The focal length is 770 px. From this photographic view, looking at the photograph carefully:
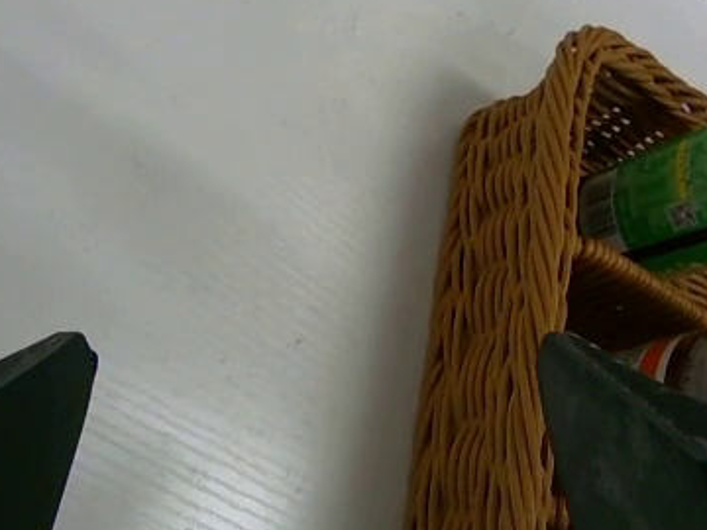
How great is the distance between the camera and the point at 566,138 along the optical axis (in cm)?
26.1

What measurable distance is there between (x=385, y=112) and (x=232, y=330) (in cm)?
11.5

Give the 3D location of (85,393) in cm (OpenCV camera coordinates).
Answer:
(-5.3, 2.6, 15.1)

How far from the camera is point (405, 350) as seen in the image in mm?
274

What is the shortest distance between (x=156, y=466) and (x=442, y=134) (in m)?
0.179

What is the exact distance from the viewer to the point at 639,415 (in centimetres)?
10.1

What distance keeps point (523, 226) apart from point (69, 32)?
158mm

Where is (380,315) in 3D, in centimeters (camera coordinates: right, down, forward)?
(0.9, 1.8, 27.2)

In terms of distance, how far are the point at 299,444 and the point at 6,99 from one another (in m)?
0.135

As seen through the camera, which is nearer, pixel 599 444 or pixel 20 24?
pixel 599 444

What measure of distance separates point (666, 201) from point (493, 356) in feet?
0.308

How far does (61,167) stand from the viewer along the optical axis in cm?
22.2

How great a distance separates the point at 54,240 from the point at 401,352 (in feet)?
0.404

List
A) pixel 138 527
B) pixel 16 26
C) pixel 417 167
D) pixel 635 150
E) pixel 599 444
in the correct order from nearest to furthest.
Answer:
pixel 599 444
pixel 138 527
pixel 16 26
pixel 417 167
pixel 635 150

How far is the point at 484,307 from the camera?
25.8 centimetres

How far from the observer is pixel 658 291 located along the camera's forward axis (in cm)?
26.3

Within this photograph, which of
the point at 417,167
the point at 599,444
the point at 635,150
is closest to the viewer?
the point at 599,444

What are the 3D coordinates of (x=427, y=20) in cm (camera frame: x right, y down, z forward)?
(3.2, -10.7, 33.5)

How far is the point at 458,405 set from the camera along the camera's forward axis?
0.814ft

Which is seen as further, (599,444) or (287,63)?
(287,63)

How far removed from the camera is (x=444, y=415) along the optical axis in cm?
25.3

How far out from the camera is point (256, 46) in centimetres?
27.6

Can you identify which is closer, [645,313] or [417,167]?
[645,313]
